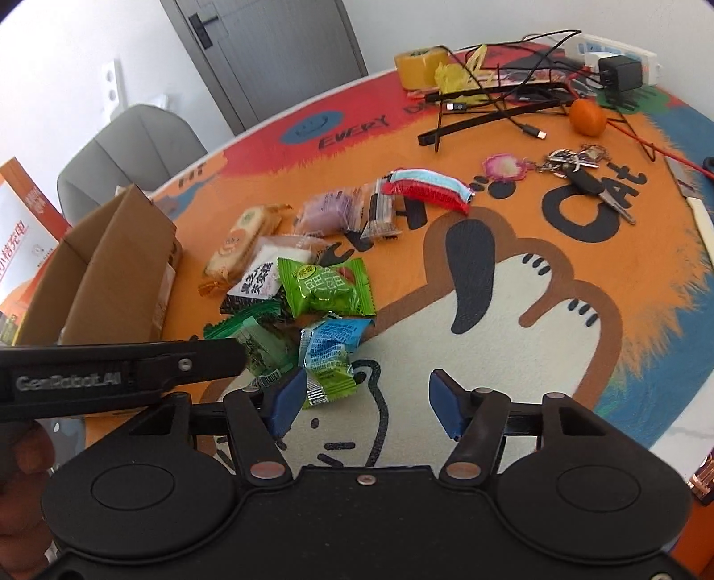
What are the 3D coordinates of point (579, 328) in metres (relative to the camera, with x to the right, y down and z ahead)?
(0.127, 0.020, 0.168)

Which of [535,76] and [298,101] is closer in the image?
[535,76]

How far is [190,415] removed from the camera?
77mm

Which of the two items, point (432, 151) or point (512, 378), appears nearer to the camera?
point (512, 378)

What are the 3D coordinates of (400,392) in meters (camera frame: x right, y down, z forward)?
(0.019, 0.055, 0.181)

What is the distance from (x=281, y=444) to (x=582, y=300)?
0.204 metres

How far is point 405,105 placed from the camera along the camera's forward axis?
38.8 centimetres

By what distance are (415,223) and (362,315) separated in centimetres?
8.9

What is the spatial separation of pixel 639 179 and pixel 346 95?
438 mm

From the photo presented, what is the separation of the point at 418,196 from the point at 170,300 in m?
0.255

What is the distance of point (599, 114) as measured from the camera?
0.238m

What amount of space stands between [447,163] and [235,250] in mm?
205

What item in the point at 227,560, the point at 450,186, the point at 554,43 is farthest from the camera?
the point at 554,43

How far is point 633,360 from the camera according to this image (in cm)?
14.5

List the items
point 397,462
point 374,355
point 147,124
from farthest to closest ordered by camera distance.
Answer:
point 147,124 > point 374,355 > point 397,462

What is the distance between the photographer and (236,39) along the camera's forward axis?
1.296 meters

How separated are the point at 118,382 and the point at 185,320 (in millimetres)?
208

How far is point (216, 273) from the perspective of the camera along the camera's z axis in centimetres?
25.4

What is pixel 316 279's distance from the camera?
206mm

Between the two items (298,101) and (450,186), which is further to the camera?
(298,101)

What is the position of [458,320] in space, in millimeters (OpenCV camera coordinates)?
(56, 16, 197)

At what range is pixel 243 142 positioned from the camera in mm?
477

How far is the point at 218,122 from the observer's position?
1.599 m
